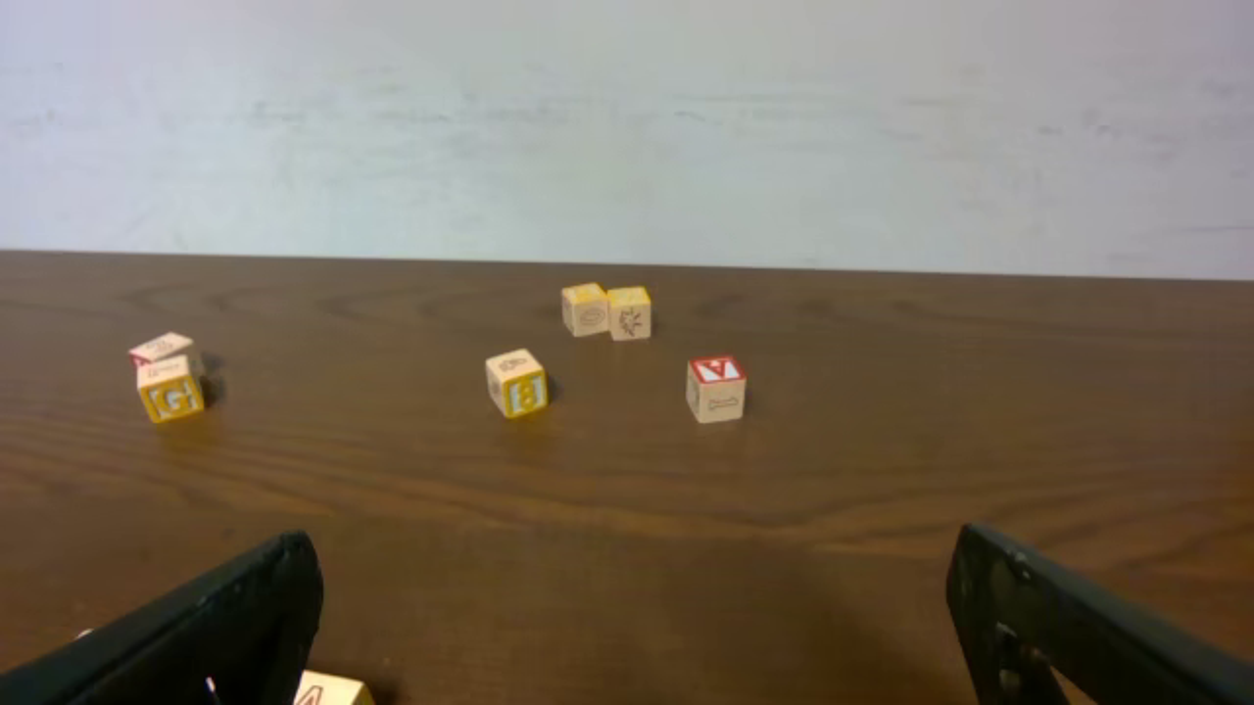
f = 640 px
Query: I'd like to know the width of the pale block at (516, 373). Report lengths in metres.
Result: about 0.035m
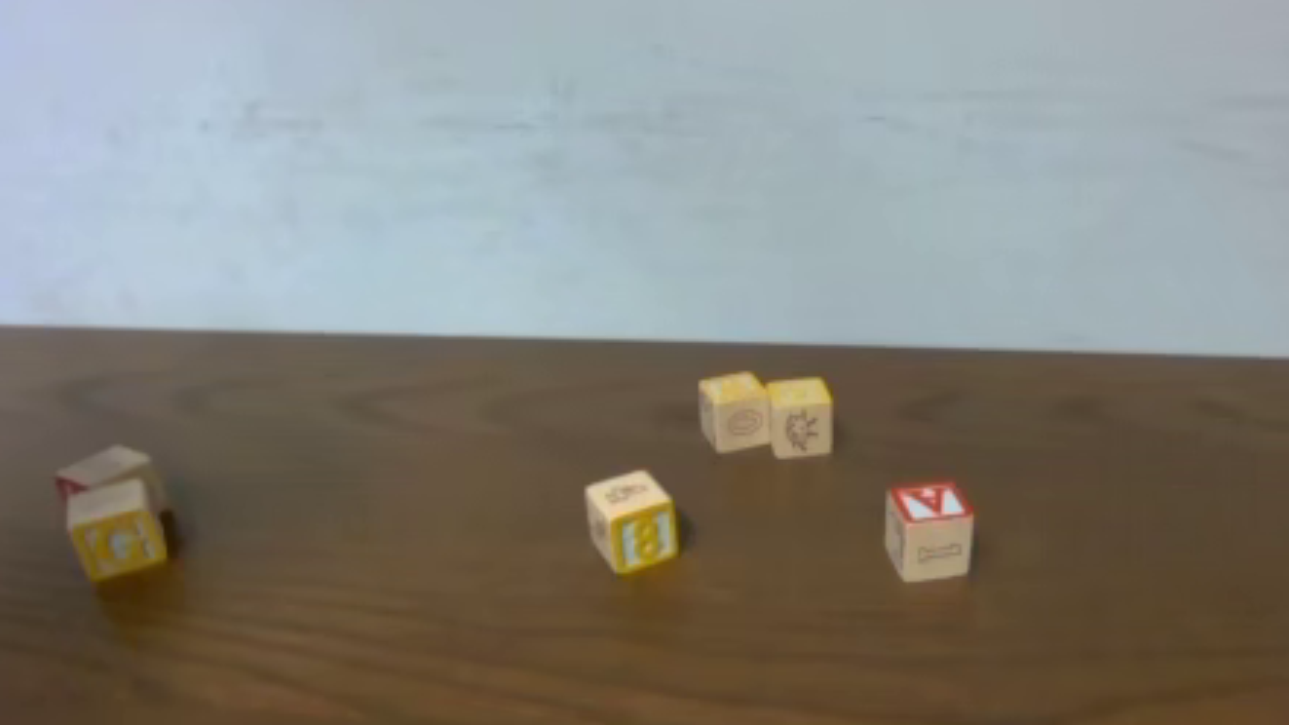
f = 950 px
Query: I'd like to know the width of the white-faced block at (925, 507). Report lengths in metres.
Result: about 0.034m
